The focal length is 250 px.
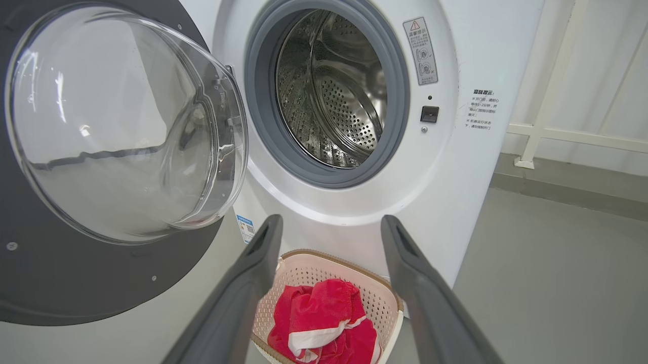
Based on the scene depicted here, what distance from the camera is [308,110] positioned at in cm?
81.9

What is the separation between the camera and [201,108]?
0.340 m

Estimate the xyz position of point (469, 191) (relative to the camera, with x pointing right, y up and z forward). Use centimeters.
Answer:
(21.3, 1.5, 35.8)

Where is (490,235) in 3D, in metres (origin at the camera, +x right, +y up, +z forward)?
(0.558, -0.111, 0.811)

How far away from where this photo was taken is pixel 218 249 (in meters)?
0.842

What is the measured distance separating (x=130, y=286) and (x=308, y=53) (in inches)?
29.37

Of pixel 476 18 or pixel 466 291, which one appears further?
pixel 466 291

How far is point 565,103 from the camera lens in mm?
944

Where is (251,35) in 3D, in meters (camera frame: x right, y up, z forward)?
(-0.126, 0.303, 0.446)

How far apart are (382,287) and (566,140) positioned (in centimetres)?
107.1

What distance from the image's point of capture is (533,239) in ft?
2.582

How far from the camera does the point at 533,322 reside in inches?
22.01

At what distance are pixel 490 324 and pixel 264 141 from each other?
67.1cm

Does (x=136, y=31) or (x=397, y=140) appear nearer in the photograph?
(x=136, y=31)

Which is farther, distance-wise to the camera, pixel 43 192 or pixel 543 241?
pixel 543 241

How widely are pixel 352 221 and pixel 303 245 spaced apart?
0.176 m

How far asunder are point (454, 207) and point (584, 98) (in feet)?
3.445

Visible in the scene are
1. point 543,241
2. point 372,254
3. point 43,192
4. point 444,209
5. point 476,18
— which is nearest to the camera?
point 43,192

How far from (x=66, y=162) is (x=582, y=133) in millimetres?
1480

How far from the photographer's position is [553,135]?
97.9 centimetres

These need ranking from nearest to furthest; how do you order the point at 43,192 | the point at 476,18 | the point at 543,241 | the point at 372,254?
the point at 43,192 < the point at 476,18 < the point at 372,254 < the point at 543,241

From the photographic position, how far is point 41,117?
0.209 metres

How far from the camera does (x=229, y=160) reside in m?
0.387
